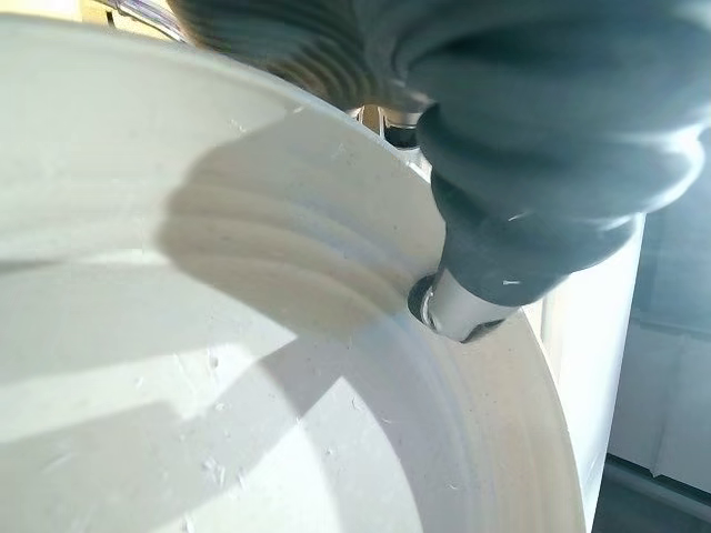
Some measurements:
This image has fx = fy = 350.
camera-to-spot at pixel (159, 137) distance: 62 millimeters
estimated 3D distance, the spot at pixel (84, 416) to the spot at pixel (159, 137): 52 millimeters
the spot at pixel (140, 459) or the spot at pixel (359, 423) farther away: the spot at pixel (359, 423)
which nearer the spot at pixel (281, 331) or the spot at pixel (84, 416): the spot at pixel (84, 416)
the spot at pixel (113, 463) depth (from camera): 64 millimeters
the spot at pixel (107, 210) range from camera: 65 millimeters
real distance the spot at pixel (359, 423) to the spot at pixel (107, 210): 76 millimeters
